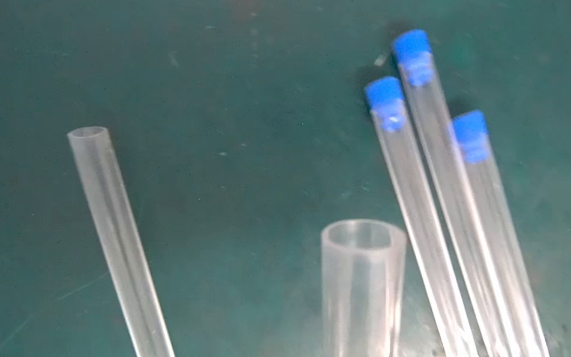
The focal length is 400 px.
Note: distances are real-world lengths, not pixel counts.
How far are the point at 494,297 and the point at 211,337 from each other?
0.445 feet

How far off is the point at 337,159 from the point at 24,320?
156 mm

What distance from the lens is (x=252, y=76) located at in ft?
0.648

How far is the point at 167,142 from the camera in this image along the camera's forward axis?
0.198 meters

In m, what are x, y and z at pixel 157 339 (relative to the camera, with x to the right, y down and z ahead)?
(-0.057, 0.070, 0.190)

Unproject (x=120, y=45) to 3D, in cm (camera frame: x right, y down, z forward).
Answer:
(-7.1, -5.4, 20.4)

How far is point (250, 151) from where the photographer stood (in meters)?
0.195

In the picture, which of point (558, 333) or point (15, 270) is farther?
point (15, 270)

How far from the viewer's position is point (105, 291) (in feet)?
0.640

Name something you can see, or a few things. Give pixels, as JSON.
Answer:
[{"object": "tube", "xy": [360, 314]}]

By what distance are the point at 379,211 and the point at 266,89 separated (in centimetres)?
7.4

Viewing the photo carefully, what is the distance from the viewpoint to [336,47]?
19.5 centimetres

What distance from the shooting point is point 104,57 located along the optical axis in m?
0.204

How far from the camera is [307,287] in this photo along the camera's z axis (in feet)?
0.613

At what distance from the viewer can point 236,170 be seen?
0.638 ft

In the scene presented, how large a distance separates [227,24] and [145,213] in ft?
0.292
